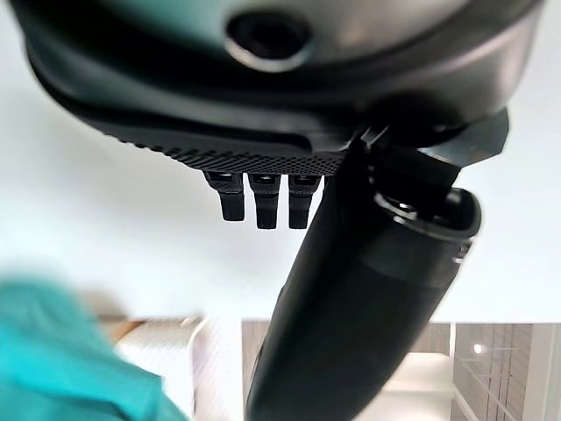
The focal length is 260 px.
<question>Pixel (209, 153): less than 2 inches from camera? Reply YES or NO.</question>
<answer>NO</answer>
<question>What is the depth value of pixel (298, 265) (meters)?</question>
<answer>0.075 meters</answer>
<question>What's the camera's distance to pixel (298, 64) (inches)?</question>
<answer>2.0 inches</answer>
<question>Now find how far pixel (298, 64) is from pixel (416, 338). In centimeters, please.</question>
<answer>7.3 centimeters</answer>
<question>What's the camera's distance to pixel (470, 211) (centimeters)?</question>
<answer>6.3 centimeters</answer>
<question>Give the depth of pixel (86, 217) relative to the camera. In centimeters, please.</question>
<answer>38.5 centimeters</answer>
